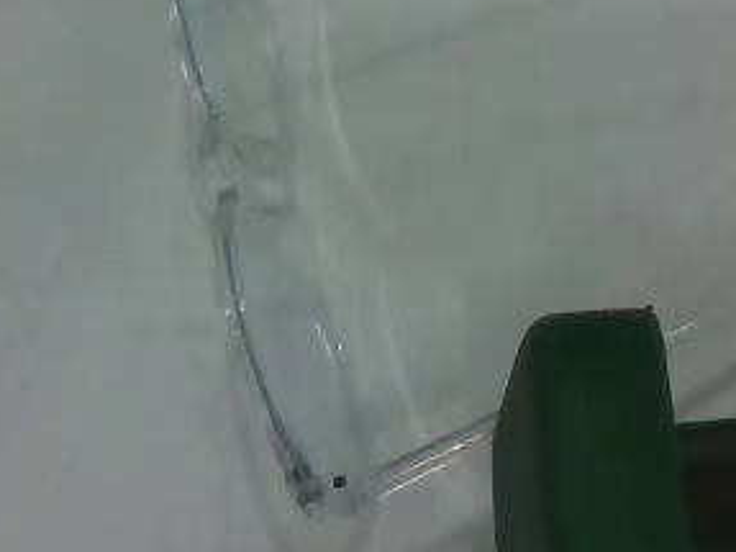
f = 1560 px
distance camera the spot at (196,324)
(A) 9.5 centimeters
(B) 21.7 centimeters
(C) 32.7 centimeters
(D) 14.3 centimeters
C
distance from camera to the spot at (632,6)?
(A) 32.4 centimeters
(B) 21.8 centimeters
A
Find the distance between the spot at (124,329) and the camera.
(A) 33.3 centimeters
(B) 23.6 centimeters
A
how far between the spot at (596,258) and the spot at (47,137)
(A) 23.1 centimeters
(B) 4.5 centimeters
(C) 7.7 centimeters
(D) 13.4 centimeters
D
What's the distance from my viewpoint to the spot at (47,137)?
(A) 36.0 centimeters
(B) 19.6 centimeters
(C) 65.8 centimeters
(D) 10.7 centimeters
A
